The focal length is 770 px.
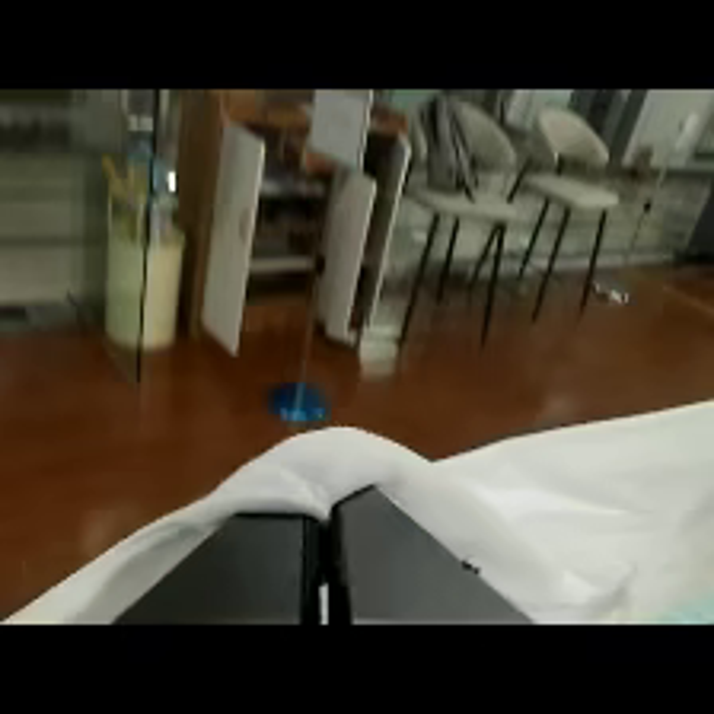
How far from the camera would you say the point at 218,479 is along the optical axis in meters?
1.91
